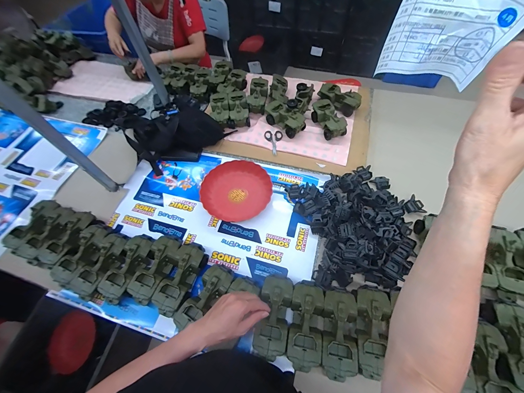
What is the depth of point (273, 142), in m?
0.93
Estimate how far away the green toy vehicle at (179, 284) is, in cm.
64.9
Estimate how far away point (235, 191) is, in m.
0.78
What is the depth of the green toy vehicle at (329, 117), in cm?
93.0
